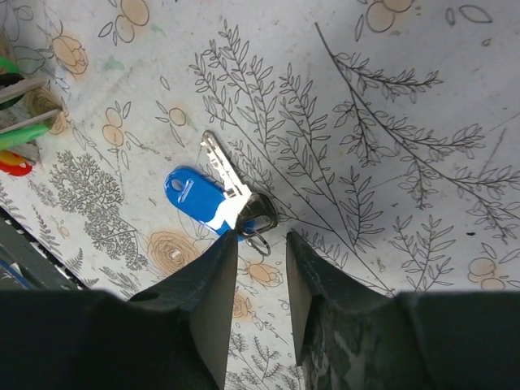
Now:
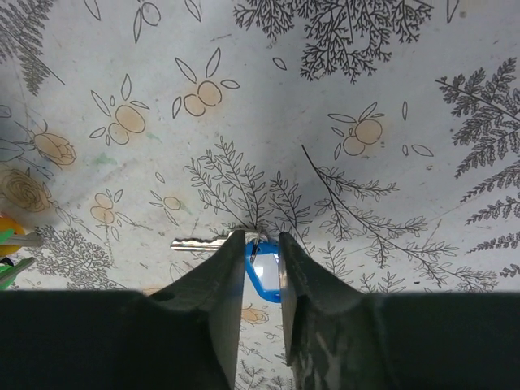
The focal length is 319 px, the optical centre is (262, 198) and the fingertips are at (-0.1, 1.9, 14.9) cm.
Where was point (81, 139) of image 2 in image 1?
[92, 39]
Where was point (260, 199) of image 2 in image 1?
[269, 106]
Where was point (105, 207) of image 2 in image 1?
[115, 126]
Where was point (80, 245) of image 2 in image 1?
[95, 175]
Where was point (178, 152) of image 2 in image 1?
[181, 47]
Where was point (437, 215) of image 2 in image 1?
[499, 122]
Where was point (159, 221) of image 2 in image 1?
[165, 141]
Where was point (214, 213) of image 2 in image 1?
[220, 128]
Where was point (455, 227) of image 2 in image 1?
out of view
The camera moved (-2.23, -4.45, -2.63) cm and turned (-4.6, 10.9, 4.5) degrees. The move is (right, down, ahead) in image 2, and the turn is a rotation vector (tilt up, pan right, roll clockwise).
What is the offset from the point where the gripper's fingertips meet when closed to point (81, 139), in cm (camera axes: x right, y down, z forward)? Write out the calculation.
In image 1: (92, 39)
Lens distortion: small
With the camera's turn undone = (92, 39) rotated by (4.6, -10.9, -4.5) degrees = (-23, -1)
Shift in y = -1 − 139 = -140 px
Pixels from centre = -1 − 198 = -199 px
Depth = (focal length × move down − pixels from centre × move ahead) / shift = (319 × (-4.45) − (-199) × (-2.63)) / (-140) = (-1419.55 − 523.37) / (-140) = -1942.92 / (-140) = 13.9 cm
Right of the camera = (x − centre x) × depth / focal length = (81 − 262) × 13.9 / 319 = -7.9 cm
Down from the camera = (y − centre y) × depth / focal length = (139 − 198) × 13.9 / 319 = -2.6 cm
Offset = (right, down, depth) − fingertips = (-7.9, -2.6, 13.9) − (-0.1, 1.9, 14.9) = (-7.8, -4.5, -1.0) cm
Between the fingers? no
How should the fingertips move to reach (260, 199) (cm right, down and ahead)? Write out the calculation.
In image 1: (269, 106)
Lens distortion: small
With the camera's turn undone = (269, 106) rotated by (4.6, -10.9, -4.5) degrees = (199, 78)
Shift in y = 78 − 199 = -121 px
Pixels from centre = 78 − 198 = -120 px
Depth = (focal length × move down − pixels from centre × move ahead) / shift = (319 × (-4.45) − (-120) × (-2.63)) / (-121) = (-1419.55 − 315.6) / (-121) = -1735.15 / (-121) = 14.3 cm
Right of the camera = (x − centre x) × depth / focal length = (260 − 262) × 14.3 / 319 = -0.1 cm
Down from the camera = (y − centre y) × depth / focal length = (199 − 198) × 14.3 / 319 = 0.0 cm
Offset = (right, down, depth) − fingertips = (-0.1, 0.0, 14.3) − (-0.1, 1.9, 14.9) = (0.0, -1.9, -0.6) cm
Between the fingers? maybe
